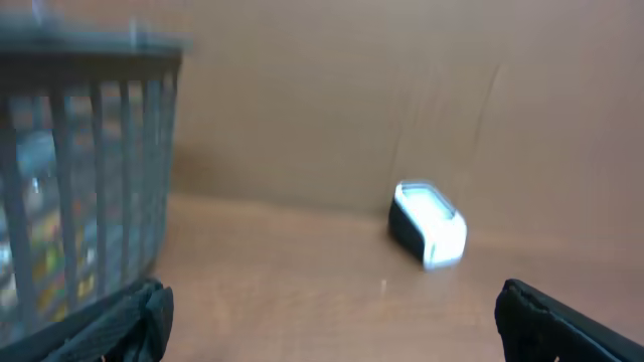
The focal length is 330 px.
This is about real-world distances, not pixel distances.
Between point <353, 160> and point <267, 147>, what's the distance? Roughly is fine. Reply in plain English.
Best guess: 17 centimeters.
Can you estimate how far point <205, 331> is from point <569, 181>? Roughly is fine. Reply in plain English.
It's about 71 centimeters.
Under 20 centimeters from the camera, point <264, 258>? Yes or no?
no
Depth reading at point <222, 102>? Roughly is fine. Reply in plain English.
It's 59 centimeters away.
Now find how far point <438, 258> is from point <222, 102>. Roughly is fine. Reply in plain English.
roughly 46 centimeters
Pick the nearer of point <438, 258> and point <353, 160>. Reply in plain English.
It's point <438, 258>.
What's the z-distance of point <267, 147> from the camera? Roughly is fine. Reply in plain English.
Point <267, 147> sits about 62 centimeters away.
